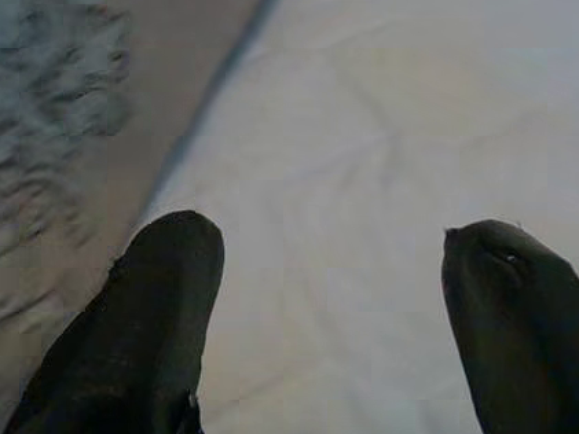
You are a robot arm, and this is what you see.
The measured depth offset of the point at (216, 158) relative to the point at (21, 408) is 0.233 meters.
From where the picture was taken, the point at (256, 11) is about 0.381 meters away.
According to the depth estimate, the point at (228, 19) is 0.319 meters from the camera.
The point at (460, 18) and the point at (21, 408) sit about 0.356 meters from each other.
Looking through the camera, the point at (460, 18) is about 0.355 meters away.
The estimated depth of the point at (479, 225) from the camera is 0.097 meters.
